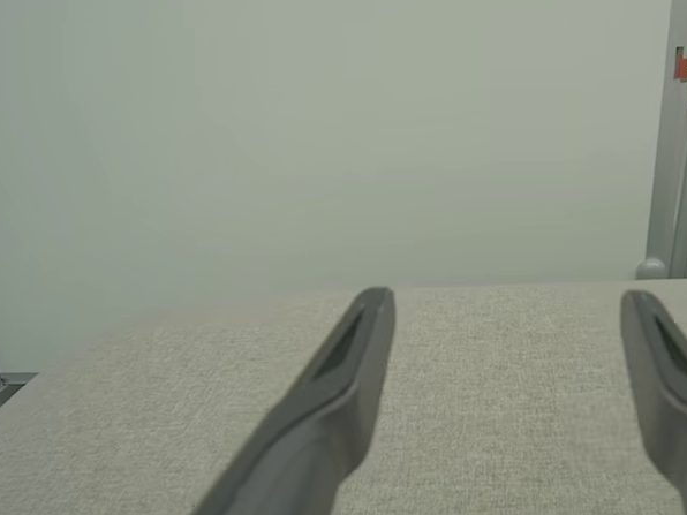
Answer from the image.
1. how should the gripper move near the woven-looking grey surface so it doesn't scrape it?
slowly, with the fingertips kept clear
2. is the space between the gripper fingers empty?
yes, there's nothing held between them.
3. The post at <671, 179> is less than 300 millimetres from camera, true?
No.
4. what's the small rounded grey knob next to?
it's next to the bottom of the grey metal upright on the right.
